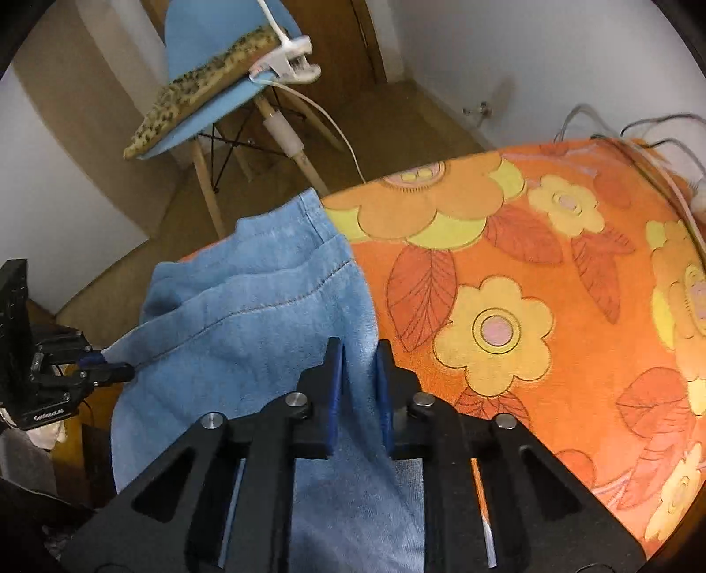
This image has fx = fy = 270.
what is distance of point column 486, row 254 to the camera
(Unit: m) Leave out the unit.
0.147

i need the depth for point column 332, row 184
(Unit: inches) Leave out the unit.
29.2

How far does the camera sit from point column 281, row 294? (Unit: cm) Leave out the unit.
15.4

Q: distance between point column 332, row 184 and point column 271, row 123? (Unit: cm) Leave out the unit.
32.8

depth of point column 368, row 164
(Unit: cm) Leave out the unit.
74.9

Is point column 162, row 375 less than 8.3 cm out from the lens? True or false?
False.

